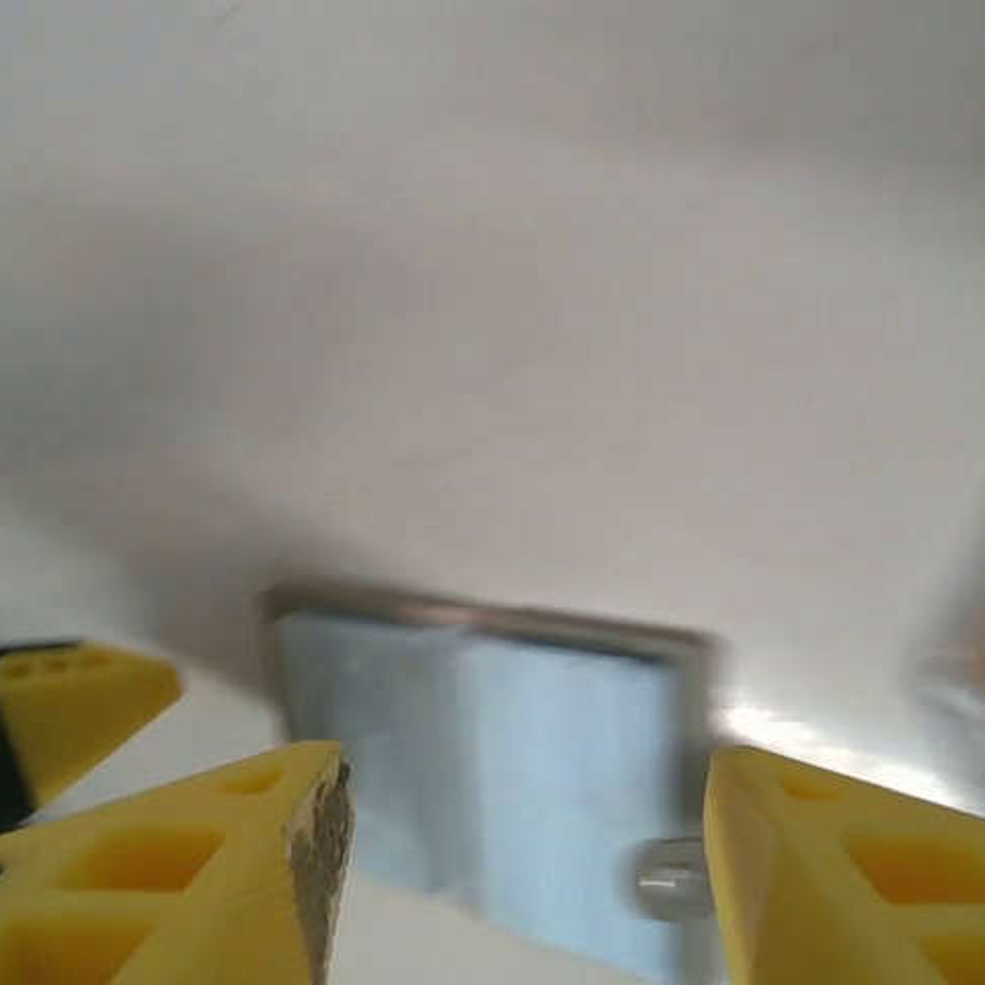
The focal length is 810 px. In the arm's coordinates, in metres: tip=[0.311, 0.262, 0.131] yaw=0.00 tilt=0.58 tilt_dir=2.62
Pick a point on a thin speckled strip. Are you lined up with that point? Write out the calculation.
Thin speckled strip: at (321, 862)
Going straight down, the gripper lands at: (770, 551)
Offset right in the image: about -0.014 m
Offset up in the image: about -0.003 m
Image right, in the arm's axes = (cos(yaw), sin(yaw)) = (cos(0.00), sin(0.00)) = (1.000, 0.000)
Image up, in the arm's axes = (-sin(yaw), cos(yaw)) = (0.000, 1.000)
Move = offset right * image right + offset up * image up = -0.014 * (1.000, 0.000) + (-0.003) * (0.000, 1.000) = (-0.014, -0.003) m
New position = tip + move = (0.311, 0.262) + (-0.014, -0.003) = (0.297, 0.259) m
Length of the move = sqrt((-0.014)^2 + (-0.003)^2) = 0.014 m
Lined up (within 0.02 m)? 0.014 < 0.02, so yes
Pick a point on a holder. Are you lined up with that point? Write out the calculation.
Holder: at (481, 750)
Going straight down, the gripper lands at: (770, 551)
Offset right in the image: about -0.079 m
Offset up in the image: about -0.070 m
Image right, in the arm's axes = (cos(yaw), sin(yaw)) = (cos(0.00), sin(0.00)) = (1.000, 0.000)
Image up, in the arm's axes = (-sin(yaw), cos(yaw)) = (0.000, 1.000)
Move = offset right * image right + offset up * image up = -0.079 * (1.000, 0.000) + (-0.070) * (0.000, 1.000) = (-0.079, -0.070) m
New position = tip + move = (0.311, 0.262) + (-0.079, -0.070) = (0.232, 0.192) m
Length of the move = sqrt((-0.079)^2 + (-0.070)^2) = 0.106 m
Lined up (within 0.02 m)? 0.106 >= 0.02, so no
